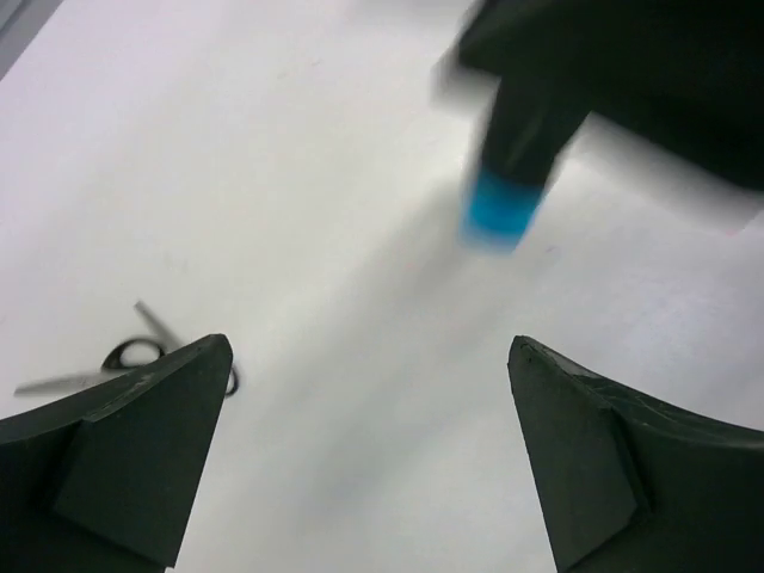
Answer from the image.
Moving straight along its axis, the tool tip reaches the level of the scissors after five inches.
The side offset from the fingertips to the scissors works out to thirteen inches to the left.
